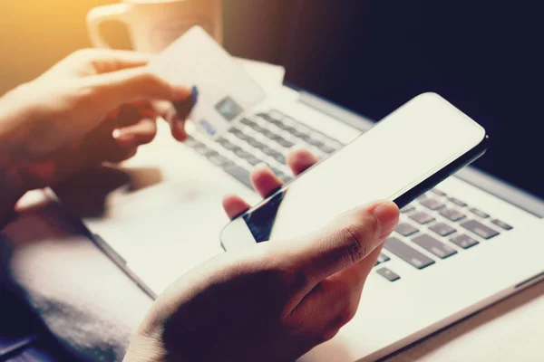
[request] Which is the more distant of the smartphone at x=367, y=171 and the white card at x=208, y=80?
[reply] the white card
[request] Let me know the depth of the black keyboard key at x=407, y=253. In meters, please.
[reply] 0.408 meters
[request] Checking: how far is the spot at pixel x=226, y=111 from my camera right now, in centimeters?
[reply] 54.3 centimeters
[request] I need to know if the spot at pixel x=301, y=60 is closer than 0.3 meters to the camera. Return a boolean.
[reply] false
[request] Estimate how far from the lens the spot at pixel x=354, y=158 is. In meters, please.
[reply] 0.421 meters
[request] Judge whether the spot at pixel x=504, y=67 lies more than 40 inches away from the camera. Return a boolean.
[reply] false
